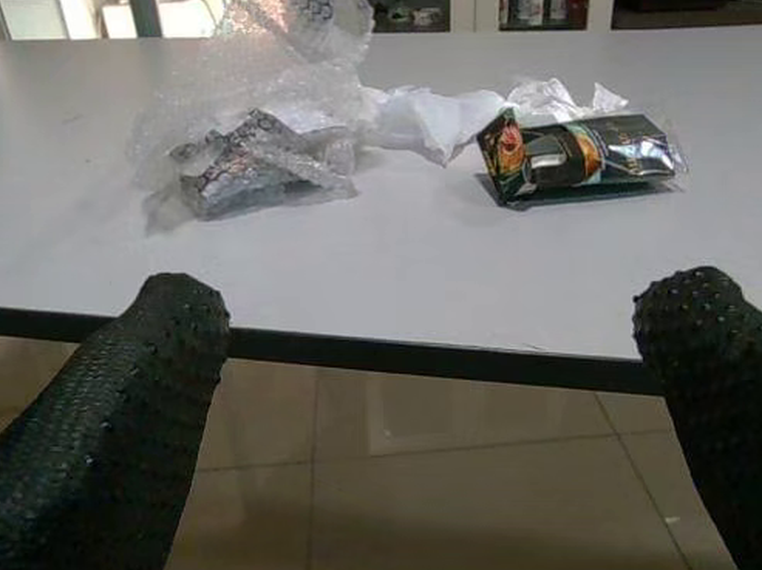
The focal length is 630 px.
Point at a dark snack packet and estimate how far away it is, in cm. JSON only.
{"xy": [578, 155], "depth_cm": 31.1}
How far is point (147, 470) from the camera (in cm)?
7.0
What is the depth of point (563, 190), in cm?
32.7
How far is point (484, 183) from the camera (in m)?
0.341
